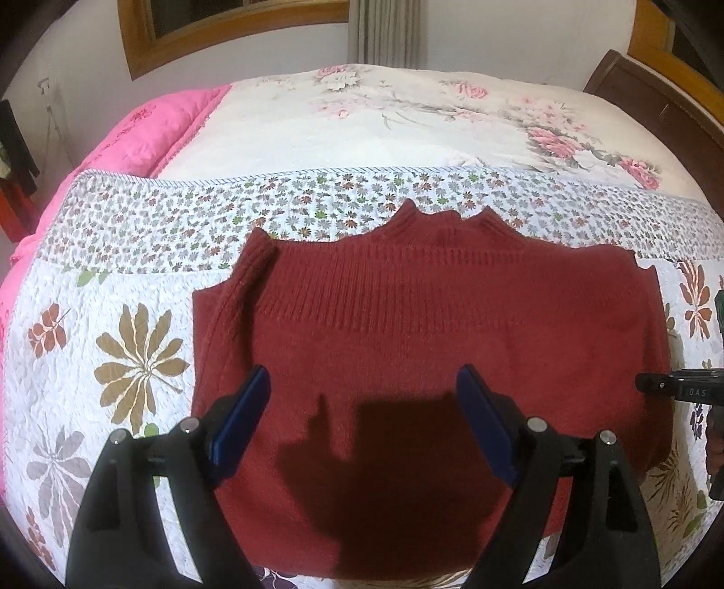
Q: Say the depth of point (x=307, y=238). Measure in centimetres. Tell me briefly.
A: Measured from the camera, point (x=307, y=238) is 27.1 cm away.
Q: Say the depth of point (x=145, y=308). Measure in centimetres. Tell me briefly.
A: Measured from the camera, point (x=145, y=308) is 22.7 cm away.
Q: Say the depth of point (x=549, y=136). Measure in centimetres. Tell me briefly.
A: Measured from the camera, point (x=549, y=136) is 42.6 cm away.
